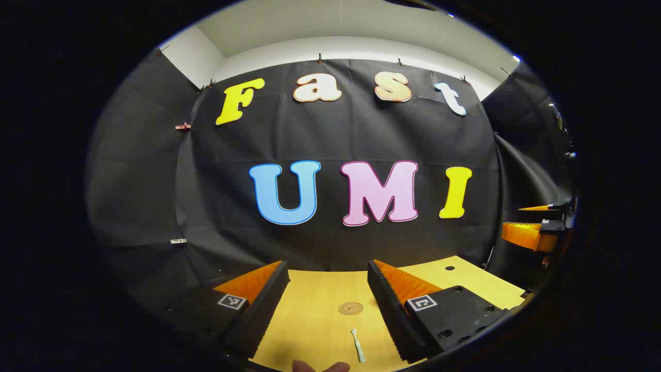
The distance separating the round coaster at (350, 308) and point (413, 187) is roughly 65cm.
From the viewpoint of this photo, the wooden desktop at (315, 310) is 46cm away.
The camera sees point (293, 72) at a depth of 72cm.
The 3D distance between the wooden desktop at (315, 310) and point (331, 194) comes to 56cm.
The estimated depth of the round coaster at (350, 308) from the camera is 46cm.
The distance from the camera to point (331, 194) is 72cm.
